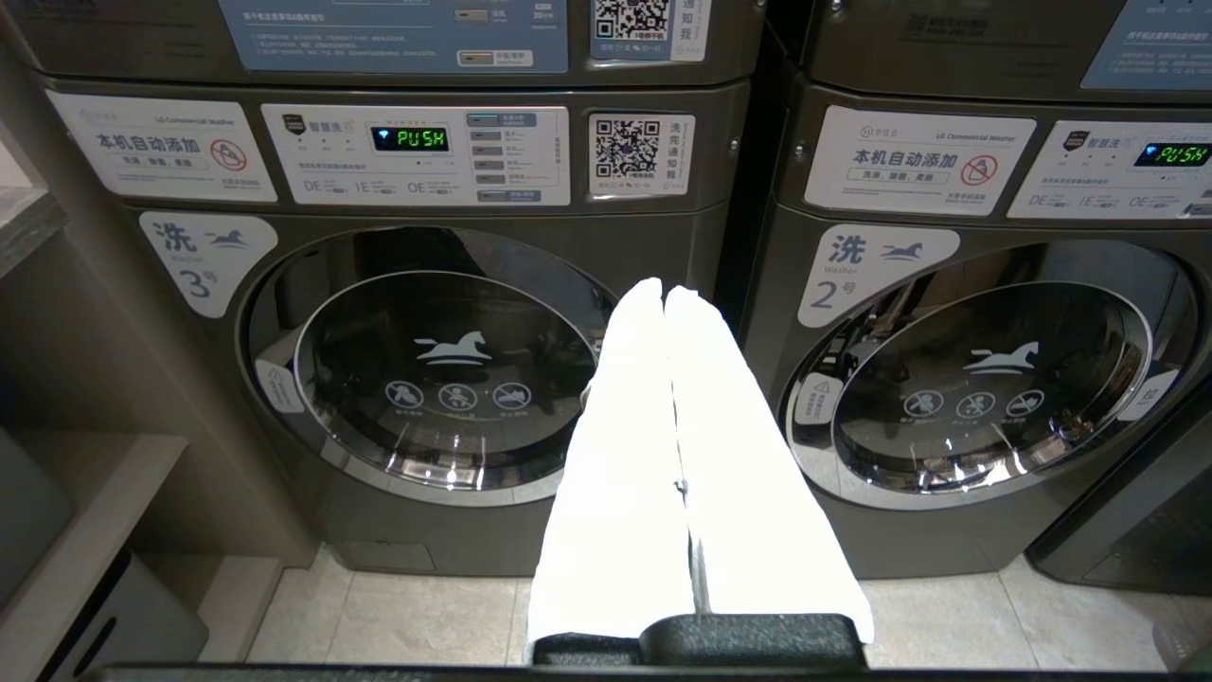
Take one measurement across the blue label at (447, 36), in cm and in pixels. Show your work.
True size ≈ 27.8 cm
Edge pixels: (232, 36), (566, 36)
Size in pixels = 566 - 232 = 334 px
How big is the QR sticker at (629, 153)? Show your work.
True size ≈ 9.5 cm
Edge pixels: (593, 153), (691, 155)
Size in pixels = √((691 - 593)² + (155 - 153)²) = 98 px
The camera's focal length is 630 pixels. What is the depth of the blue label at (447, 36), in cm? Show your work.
Depth = focal length × true size / size in pixels = 630 × 27.8 / 334 = 52.4 cm
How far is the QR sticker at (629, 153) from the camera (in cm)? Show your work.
Depth = focal length × true size / size in pixels = 630 × 9.5 / 98 = 61.1 cm
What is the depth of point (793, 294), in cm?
73.4
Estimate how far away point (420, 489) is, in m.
0.99
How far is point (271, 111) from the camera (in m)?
0.56
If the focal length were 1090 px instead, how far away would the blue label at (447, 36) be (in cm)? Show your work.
Depth = focal length × true size / size in pixels = 1090 × 27.8 / 334 = 90.7 cm
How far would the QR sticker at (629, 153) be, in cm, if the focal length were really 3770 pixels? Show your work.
Depth = focal length × true size / size in pixels = 3770 × 9.5 / 98 = 365.5 cm
